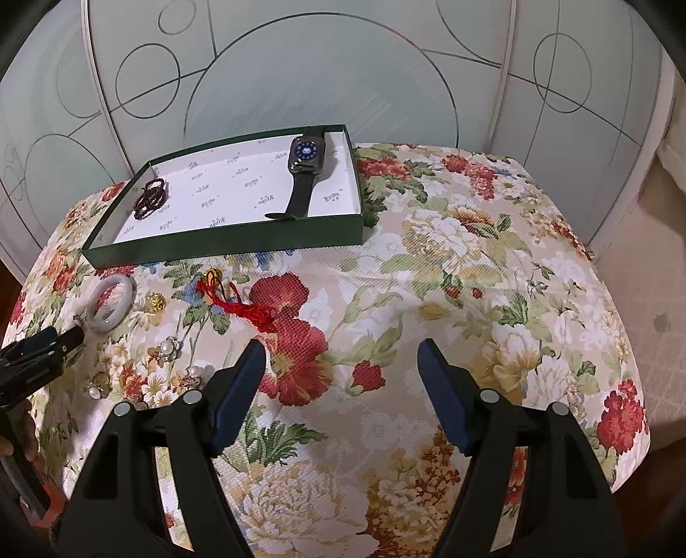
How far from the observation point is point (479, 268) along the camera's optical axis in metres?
0.212

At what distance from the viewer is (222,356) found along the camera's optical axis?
16.7 centimetres

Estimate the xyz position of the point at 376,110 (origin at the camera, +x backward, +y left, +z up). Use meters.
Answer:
(-0.360, -0.055, 0.267)

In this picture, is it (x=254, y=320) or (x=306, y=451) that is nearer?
(x=306, y=451)

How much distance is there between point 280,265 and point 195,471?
0.184 m

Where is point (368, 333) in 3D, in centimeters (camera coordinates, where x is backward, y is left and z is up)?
(-17.8, -1.8, -3.9)

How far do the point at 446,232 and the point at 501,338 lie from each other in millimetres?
114

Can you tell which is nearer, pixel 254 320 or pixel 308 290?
pixel 254 320

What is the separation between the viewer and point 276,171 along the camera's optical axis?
1.021ft

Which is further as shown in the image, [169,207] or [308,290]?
[169,207]

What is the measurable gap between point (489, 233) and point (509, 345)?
124 mm

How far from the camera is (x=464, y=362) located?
16.2 cm

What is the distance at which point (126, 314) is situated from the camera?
7.35 inches

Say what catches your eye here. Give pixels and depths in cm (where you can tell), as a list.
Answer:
- red tassel knot (240,303): 18.2 cm
- black smartwatch (307,165): 27.1 cm
- white bangle (109,303)
- green tray (223,245): 21.4 cm
- dark bead bracelet (150,198)
- floral cloth (493,279): 20.4 cm

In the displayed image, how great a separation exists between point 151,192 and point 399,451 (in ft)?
1.368

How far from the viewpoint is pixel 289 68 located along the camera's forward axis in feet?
0.972

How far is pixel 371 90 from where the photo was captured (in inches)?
13.11

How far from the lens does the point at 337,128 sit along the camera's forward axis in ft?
1.077
